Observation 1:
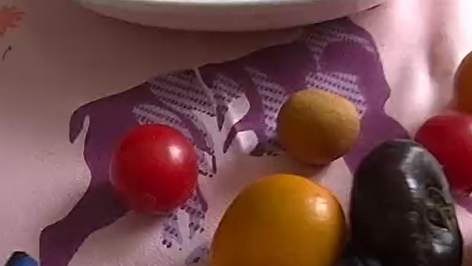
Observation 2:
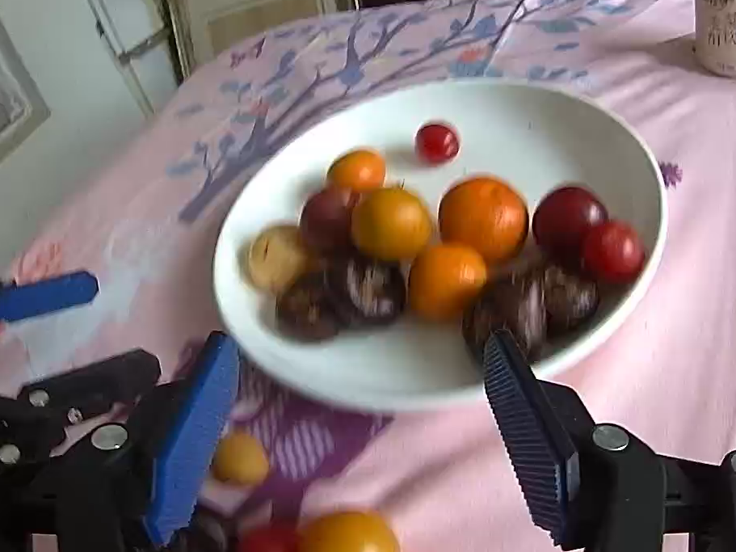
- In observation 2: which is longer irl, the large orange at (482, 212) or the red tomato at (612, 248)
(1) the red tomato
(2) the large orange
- (2)
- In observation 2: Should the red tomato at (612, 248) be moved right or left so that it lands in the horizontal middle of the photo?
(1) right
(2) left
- (2)
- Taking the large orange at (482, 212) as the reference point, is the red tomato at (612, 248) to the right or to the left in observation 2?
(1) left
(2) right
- (2)
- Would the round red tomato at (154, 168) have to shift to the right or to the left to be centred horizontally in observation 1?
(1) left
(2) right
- (2)
